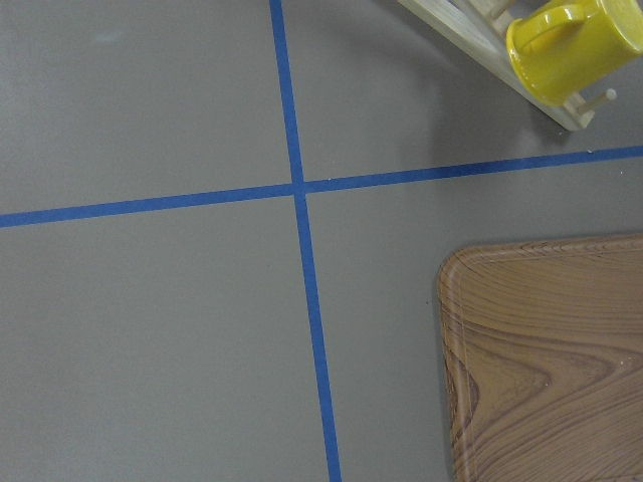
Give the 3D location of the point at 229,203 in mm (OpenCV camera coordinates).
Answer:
(-76, -33, 384)

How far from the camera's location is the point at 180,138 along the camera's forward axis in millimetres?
381

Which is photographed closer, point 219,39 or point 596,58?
point 596,58

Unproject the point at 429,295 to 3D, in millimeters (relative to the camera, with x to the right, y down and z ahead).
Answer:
(92, 45, 397)

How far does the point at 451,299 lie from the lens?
385 mm

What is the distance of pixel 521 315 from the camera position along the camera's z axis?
389mm

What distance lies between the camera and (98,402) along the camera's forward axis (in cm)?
36.8

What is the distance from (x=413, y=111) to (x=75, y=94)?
27.8 cm

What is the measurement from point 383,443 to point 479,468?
8.0 cm

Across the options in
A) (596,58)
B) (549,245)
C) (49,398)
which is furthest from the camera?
(549,245)

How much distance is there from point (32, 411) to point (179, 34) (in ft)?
1.061

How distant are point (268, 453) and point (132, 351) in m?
0.137

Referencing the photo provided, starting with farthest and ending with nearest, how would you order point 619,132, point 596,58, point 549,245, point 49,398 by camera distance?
1. point 619,132
2. point 549,245
3. point 49,398
4. point 596,58

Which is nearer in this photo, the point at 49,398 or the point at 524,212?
the point at 49,398

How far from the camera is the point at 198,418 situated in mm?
375

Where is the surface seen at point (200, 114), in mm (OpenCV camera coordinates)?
(-100, -105, 384)

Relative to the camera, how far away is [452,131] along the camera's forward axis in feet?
1.330

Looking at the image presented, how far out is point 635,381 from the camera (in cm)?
39.6

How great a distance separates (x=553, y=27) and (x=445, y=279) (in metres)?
0.198

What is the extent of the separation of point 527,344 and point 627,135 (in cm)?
21.5

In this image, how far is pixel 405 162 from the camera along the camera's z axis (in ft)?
1.312

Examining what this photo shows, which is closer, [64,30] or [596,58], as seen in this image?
[596,58]

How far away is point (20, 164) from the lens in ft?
1.208
